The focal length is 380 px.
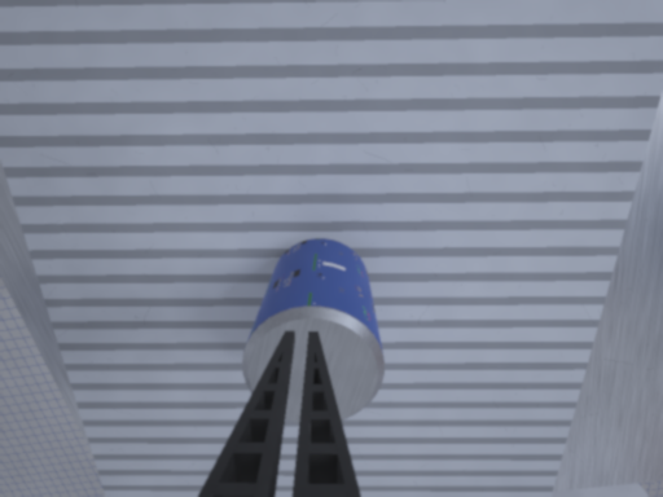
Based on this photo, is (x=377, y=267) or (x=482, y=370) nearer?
(x=377, y=267)

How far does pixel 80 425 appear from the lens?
352mm

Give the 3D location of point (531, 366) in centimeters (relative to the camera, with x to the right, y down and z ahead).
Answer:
(17.0, 10.1, 32.2)

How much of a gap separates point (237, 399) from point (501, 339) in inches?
9.18

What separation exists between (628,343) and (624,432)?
0.326ft

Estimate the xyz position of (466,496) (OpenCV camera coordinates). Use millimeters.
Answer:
(135, 247, 378)

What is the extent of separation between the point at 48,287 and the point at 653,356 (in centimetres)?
49.9

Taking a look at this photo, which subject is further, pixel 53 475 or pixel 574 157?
pixel 53 475

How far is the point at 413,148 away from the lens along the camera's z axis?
260mm

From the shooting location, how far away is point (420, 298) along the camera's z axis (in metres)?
0.300

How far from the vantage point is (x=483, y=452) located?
1.171 ft

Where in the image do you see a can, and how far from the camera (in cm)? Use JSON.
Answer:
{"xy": [328, 307], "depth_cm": 18.5}

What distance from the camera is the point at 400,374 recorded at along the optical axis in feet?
1.072

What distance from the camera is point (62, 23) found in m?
0.236

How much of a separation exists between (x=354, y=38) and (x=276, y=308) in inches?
6.81

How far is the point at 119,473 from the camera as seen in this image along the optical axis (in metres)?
0.371

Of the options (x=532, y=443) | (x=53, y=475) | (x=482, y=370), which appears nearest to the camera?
(x=482, y=370)

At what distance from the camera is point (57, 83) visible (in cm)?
24.8
